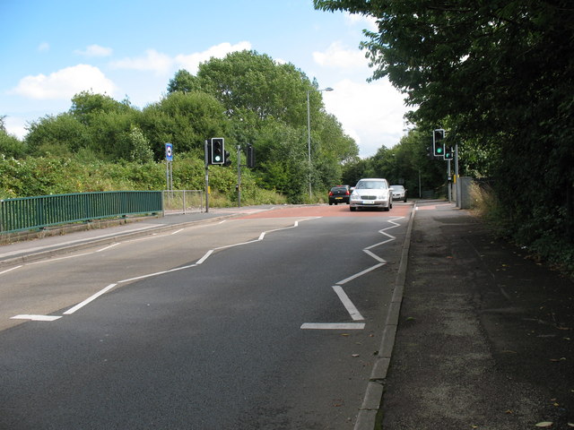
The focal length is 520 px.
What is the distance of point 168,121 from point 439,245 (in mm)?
38078

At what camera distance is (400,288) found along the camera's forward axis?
23.2ft

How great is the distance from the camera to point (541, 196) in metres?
9.34

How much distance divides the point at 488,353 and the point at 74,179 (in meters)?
19.2

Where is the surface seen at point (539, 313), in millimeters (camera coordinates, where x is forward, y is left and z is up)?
(5621, -2742, -1076)

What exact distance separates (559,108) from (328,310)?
424cm

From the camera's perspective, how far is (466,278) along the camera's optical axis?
776 centimetres

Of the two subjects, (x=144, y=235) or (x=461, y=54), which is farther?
(x=144, y=235)

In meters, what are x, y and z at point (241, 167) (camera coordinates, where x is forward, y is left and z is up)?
(41.34, 3.62, 3.76)

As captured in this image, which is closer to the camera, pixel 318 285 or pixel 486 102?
pixel 318 285

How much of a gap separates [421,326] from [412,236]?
822 cm

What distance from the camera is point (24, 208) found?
14.5 meters

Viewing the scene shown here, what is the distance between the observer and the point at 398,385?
388 centimetres

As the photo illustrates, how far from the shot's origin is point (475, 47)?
8430 millimetres

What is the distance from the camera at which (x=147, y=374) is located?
4297 mm

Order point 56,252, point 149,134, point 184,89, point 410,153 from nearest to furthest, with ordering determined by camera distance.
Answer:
point 56,252, point 149,134, point 184,89, point 410,153

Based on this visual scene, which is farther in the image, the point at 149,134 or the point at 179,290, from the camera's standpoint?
the point at 149,134

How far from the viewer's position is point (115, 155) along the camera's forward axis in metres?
45.0

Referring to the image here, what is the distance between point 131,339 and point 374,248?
25.1 feet

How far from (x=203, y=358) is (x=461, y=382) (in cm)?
221

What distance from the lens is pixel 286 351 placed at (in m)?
4.86

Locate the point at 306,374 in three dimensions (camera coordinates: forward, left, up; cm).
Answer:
(426, -16, -132)

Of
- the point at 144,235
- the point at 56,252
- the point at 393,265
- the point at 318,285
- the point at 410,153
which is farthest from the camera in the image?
the point at 410,153
